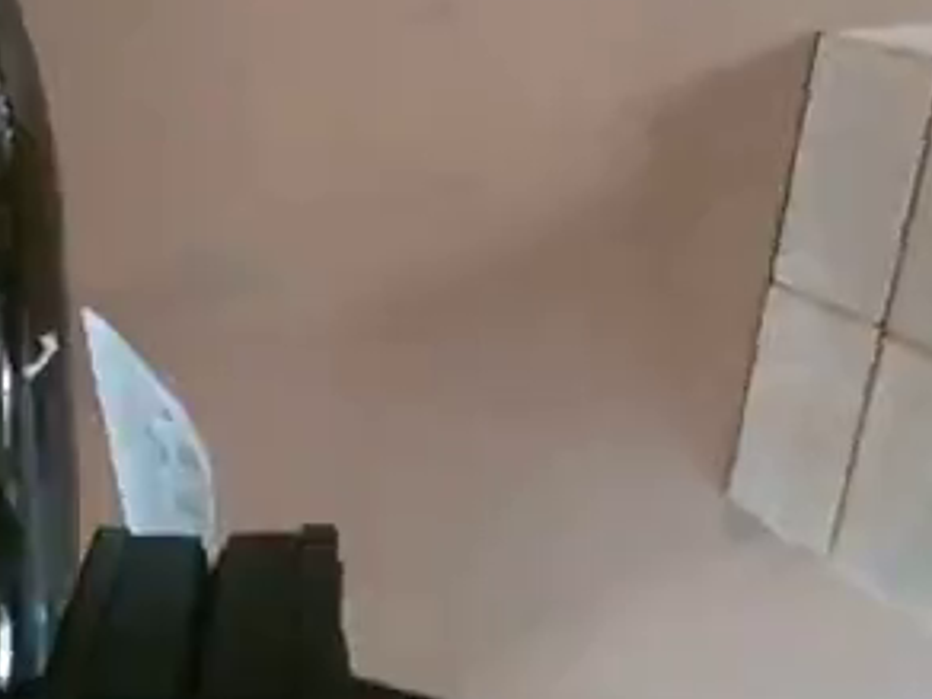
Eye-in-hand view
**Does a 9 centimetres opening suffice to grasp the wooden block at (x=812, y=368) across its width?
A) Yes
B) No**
A

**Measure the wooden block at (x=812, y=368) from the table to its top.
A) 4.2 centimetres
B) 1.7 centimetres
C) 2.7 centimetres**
A

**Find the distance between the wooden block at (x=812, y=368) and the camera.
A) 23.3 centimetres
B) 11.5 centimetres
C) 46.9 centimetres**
C

